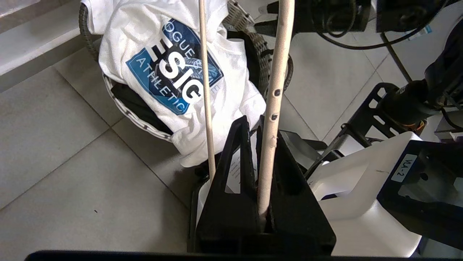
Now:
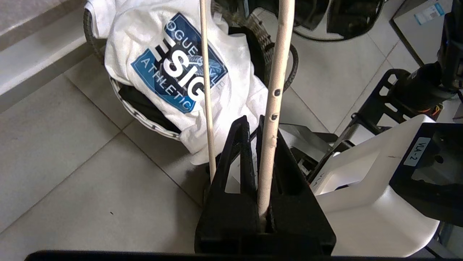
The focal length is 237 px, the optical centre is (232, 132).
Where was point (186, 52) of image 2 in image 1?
[183, 54]
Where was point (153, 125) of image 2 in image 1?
[145, 125]
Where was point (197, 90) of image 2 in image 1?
[192, 92]
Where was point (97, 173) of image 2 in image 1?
[82, 170]
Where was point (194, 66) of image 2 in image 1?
[190, 68]
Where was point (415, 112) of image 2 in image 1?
[401, 125]
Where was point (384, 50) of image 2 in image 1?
[374, 62]
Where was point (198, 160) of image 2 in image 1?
[188, 162]
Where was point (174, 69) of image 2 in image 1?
[170, 70]
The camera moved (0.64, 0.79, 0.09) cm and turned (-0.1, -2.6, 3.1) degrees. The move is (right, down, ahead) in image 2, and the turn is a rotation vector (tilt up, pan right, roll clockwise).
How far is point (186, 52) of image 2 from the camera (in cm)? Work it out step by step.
Same point in image 1: (183, 54)
Lens distortion: small
Corrected for the turn = (183, 54) rotated by (0.1, 2.6, -3.1) degrees = (190, 57)
Disparity in y = 57 - 52 = 5 px, too small to triangulate
Depth by eye ≈ 42.0 cm
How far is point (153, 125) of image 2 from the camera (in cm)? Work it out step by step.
Same point in image 1: (145, 125)
Lens distortion: small
Corrected for the turn = (145, 125) rotated by (0.1, 2.6, -3.1) degrees = (157, 129)
Disparity in x = 157 - 153 = 4 px, too small to triangulate
Depth by eye ≈ 46.4 cm
